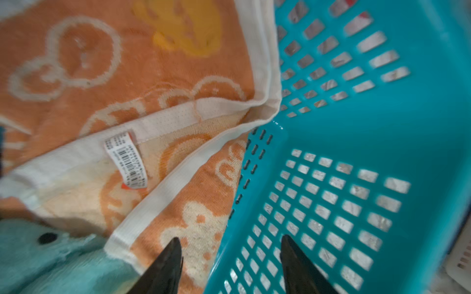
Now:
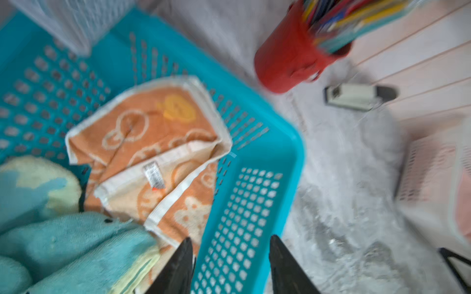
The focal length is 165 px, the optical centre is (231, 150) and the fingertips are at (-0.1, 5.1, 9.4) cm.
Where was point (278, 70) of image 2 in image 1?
out of view
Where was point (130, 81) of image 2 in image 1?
out of view
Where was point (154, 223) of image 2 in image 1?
[124, 245]
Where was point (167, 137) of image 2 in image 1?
[158, 86]
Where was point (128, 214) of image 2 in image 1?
[87, 221]
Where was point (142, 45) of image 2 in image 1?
out of view
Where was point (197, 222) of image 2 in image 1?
[203, 248]
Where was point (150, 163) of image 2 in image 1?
[119, 135]
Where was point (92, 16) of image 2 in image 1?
out of view
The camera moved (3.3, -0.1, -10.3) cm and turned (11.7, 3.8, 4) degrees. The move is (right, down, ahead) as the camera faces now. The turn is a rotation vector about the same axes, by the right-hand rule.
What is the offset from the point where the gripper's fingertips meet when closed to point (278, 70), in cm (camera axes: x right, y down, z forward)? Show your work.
In image 1: out of view, so can't triangulate
Depth ≈ 25.5 cm
Right of the camera ≈ 7.3 cm
Down from the camera ≈ -11.7 cm
Offset = (right, down, depth) - fingertips = (7.3, -11.7, 25.5) - (-0.1, 5.1, 9.4) = (7.4, -16.8, 16.1) cm
Between the fingers? no
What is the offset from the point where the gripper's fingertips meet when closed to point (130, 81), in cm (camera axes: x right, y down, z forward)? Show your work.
In image 1: out of view, so can't triangulate
Depth ≈ 21.0 cm
Right of the camera ≈ -12.9 cm
Down from the camera ≈ -8.3 cm
Offset = (right, down, depth) - fingertips = (-12.9, -8.3, 21.0) - (-0.1, 5.1, 9.4) = (-12.8, -13.4, 11.6) cm
Between the fingers? no
